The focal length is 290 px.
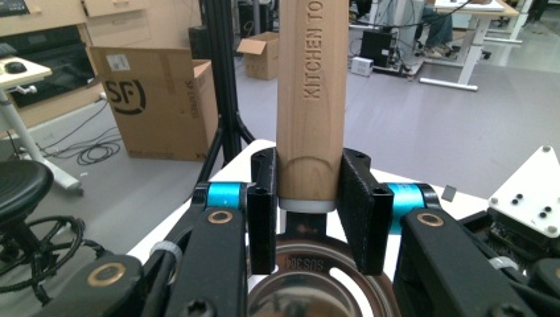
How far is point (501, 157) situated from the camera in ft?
5.918

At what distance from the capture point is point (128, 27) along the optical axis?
2.532 meters

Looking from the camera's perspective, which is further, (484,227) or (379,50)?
(379,50)

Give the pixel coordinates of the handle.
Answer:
(312, 93)

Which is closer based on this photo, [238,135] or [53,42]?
[238,135]

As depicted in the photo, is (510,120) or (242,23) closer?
(510,120)

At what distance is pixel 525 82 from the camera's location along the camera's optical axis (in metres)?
2.946

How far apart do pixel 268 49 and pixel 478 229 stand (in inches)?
108.16

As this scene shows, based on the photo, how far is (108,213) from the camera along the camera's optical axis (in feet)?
4.514

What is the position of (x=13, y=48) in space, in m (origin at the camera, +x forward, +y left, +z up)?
(1.940, 1.811, 0.752)

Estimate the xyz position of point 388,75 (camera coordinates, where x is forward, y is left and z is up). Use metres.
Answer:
(3.066, -1.166, 0.888)

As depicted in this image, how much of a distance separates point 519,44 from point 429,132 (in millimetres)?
3687

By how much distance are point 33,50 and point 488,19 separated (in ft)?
11.884

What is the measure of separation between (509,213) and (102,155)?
2019 millimetres

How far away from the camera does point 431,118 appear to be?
225.5cm

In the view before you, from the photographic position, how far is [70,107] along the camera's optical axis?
2332mm

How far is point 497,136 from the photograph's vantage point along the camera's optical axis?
2.030 m

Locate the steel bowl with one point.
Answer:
(311, 284)

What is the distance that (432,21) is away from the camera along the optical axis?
315.3 centimetres
